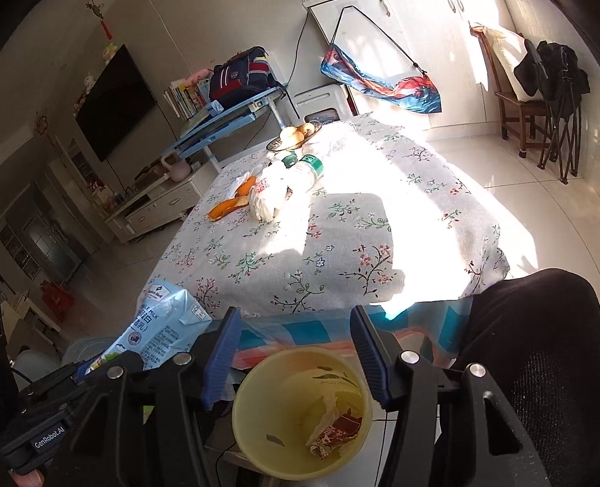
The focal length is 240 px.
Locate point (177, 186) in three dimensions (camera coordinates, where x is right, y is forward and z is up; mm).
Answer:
(-884, 1547, 425)

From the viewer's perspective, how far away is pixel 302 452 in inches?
13.33

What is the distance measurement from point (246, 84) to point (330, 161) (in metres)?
0.900

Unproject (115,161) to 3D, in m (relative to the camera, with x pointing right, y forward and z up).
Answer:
(-1.984, 1.916, 0.916)

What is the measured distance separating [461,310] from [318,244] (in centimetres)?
17.0

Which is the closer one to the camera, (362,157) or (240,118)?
(362,157)

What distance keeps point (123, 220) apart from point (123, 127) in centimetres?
98.5

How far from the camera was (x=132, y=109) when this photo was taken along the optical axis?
1.429m

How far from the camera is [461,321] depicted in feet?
0.674

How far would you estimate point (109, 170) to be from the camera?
2020 mm

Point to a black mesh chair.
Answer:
(530, 362)

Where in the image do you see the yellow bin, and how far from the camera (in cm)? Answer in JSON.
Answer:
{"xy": [257, 451], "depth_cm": 25.6}

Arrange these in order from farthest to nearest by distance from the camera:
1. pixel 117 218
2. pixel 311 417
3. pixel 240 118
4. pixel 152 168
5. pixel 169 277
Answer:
1. pixel 117 218
2. pixel 152 168
3. pixel 240 118
4. pixel 311 417
5. pixel 169 277

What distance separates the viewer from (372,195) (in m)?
0.268

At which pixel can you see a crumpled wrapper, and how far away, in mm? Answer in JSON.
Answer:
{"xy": [335, 432], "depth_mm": 384}

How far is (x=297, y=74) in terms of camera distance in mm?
1237

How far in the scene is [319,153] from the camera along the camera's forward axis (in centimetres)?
44.7

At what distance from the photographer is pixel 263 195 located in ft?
1.044

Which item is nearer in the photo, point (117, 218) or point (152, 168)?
point (152, 168)

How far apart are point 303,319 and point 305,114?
1244 mm
